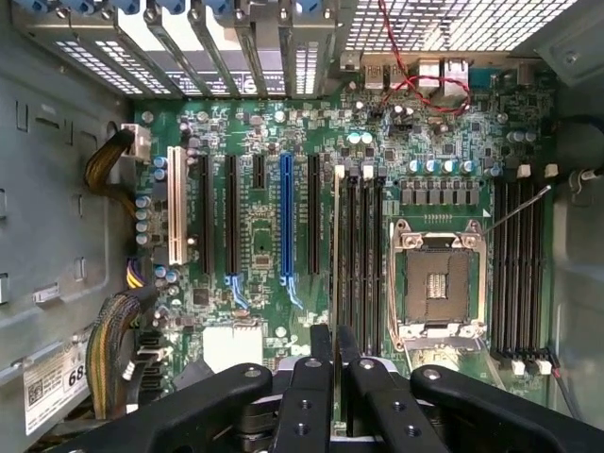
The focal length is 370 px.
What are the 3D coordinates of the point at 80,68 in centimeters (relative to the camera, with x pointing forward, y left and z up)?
(21.4, 12.8, 9.5)

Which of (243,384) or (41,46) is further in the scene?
(41,46)

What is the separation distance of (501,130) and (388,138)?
88mm

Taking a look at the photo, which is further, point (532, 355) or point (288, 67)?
point (532, 355)

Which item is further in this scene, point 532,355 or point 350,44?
point 532,355

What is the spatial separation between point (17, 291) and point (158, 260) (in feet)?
0.353

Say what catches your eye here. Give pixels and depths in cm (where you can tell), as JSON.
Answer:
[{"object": "CPU socket", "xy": [436, 283], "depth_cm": 28.7}, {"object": "ram", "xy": [335, 244]}]

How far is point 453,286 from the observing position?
0.287m

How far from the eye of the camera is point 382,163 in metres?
0.282

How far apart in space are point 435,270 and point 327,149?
125 mm

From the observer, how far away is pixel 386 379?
0.335ft

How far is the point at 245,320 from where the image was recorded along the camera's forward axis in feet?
0.939

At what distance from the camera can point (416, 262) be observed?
0.936ft

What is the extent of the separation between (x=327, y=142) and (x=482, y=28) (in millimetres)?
120

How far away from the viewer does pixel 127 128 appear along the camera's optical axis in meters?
0.253

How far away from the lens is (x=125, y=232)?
0.908 ft

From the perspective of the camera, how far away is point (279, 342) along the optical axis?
0.287 m

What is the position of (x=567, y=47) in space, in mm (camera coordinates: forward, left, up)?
(213, -155, 106)
